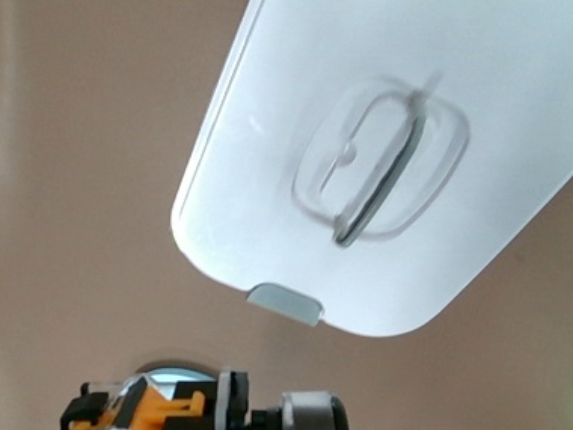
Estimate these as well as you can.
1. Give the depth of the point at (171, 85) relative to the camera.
0.555 m.
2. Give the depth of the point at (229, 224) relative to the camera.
0.451 m.
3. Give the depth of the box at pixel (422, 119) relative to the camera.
0.371 m.
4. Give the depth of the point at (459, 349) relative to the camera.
0.741 m.
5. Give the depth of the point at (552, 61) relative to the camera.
0.351 m.
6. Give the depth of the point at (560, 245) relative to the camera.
0.624 m.
